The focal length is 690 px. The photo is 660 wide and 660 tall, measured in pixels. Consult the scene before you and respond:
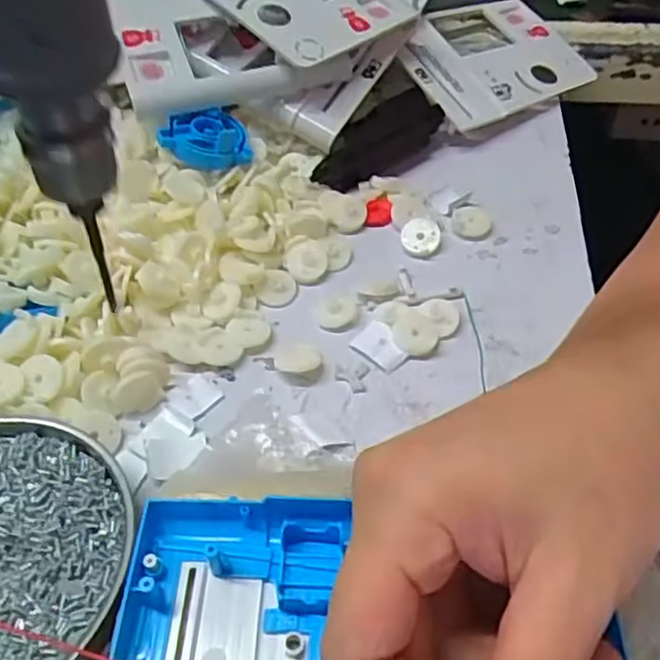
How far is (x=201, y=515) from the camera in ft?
0.831

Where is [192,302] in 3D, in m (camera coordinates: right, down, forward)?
(-0.074, -0.015, 0.369)

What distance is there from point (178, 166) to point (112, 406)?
163mm

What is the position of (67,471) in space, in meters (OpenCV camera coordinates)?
(-0.111, 0.060, 0.291)

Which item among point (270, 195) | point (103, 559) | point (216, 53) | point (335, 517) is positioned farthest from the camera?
point (216, 53)

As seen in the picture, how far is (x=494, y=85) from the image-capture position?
0.484 meters

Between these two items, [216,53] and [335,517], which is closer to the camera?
[335,517]

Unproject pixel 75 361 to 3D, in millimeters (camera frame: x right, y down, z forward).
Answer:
(-122, 15, 330)

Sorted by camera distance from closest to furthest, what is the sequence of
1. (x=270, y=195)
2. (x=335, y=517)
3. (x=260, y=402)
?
(x=335, y=517), (x=260, y=402), (x=270, y=195)

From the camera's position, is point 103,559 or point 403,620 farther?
point 103,559

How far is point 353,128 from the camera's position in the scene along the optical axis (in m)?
0.438

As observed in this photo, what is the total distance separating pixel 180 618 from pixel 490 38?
0.479m

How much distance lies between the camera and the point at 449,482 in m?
0.168

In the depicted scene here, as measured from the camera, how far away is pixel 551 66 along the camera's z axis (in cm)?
50.7

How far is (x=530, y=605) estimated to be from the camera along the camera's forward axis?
16.6 centimetres

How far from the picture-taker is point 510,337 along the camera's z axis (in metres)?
0.357

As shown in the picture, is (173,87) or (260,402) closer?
(260,402)

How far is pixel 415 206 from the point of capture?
1.385 feet

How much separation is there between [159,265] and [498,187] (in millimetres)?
219

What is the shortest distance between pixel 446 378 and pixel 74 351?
0.182 meters

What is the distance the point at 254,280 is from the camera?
37.7 cm

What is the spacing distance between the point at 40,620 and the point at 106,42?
0.209m

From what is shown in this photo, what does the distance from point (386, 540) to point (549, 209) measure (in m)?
0.311
